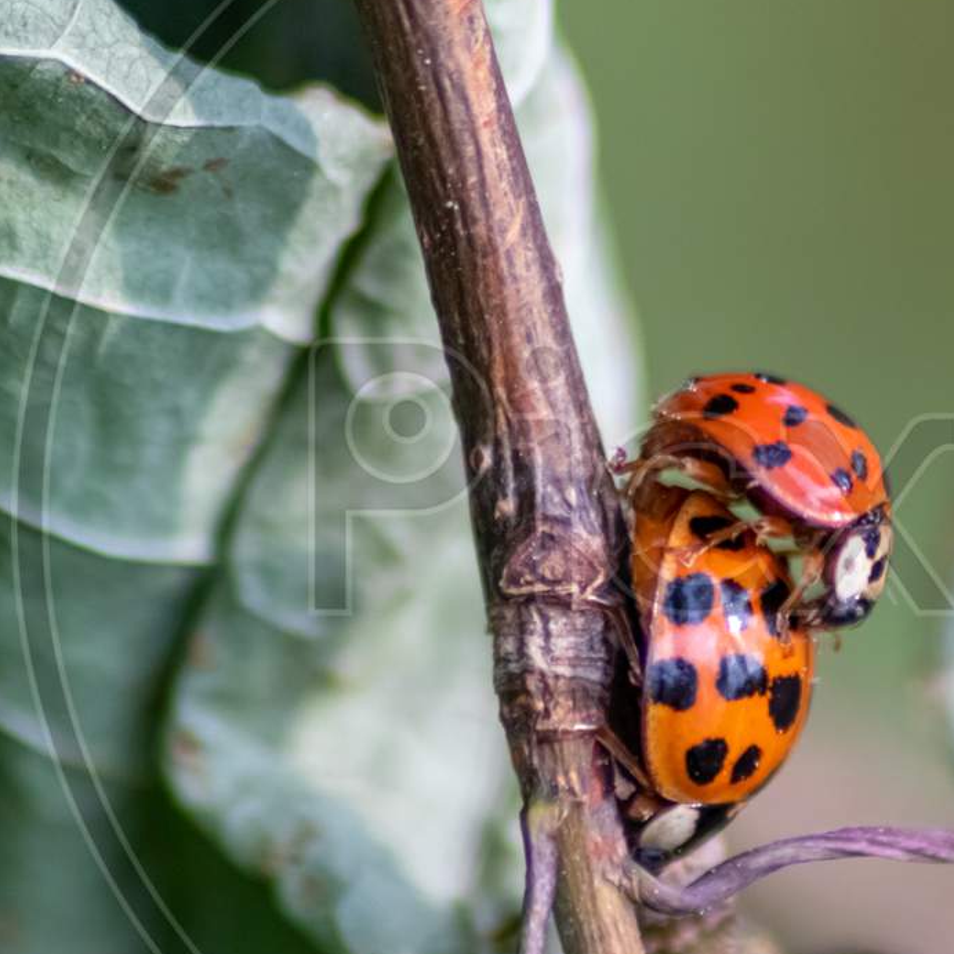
Report the longest visible dimension of the mating ladybug pair near (736, 591). Answer in cm. Roughly is fine. Write numbers in words. One centimetre.
From where this photo was taken, how far away is the mating ladybug pair near (736, 591), in cm? Roughly is fine. Write numbers in words. Five centimetres.
